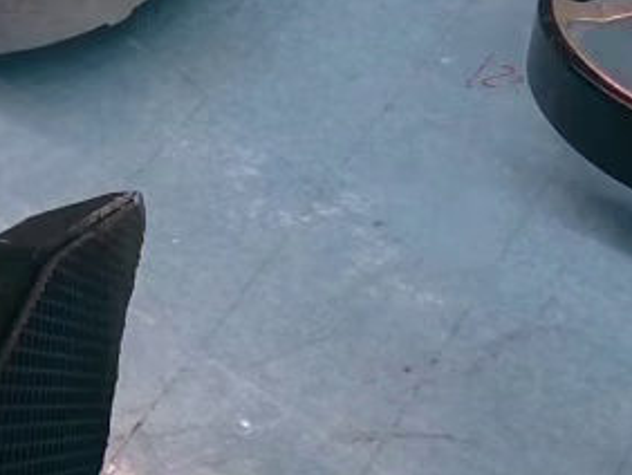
Input: How far back from the lens is point <146, 88> (millimetres)? Just the number.
Output: 206
Input: Guess how far point <440, 464> is from the lens. I need it in millimetres. Just the number.
Output: 157
Input: Estimate the distance between the camera and point <308, 377>. I need it in millimetres. Just the number.
Output: 167
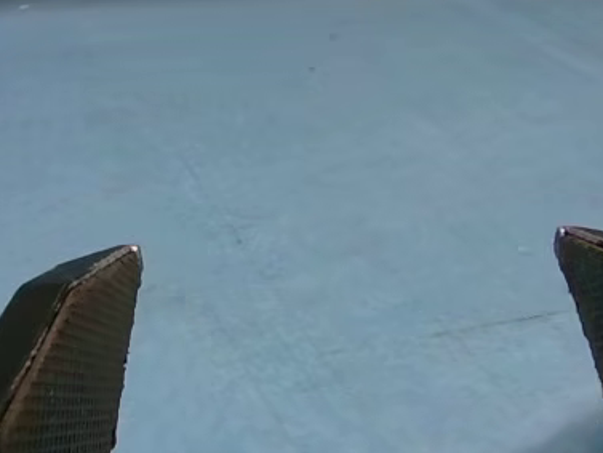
Input: How far back from the lens is point <291, 127> (millimetres)? Just the number.
Output: 315
Input: Guess how far point <264, 180> is from the lens. I need it in millimetres. Just the number.
Output: 279
Input: Estimate the distance between the camera and point <287, 80>. I need it in millimetres. Just the number.
Output: 351
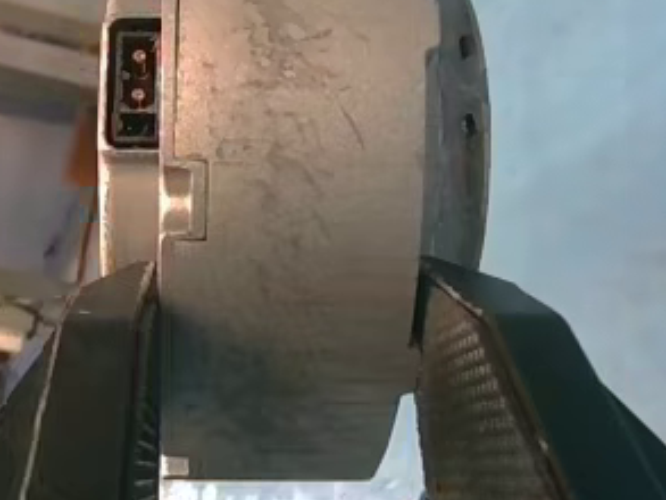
Input: How far back from the lens is point <178, 244> (millimetres)? Just the number.
Output: 89
Input: Guess how far point <246, 330> is from the lens. I need it in millimetres. Just the number.
Output: 93
Input: Estimate the distance between the camera and point <328, 139>. I need it in millimetres. Just the number.
Output: 91
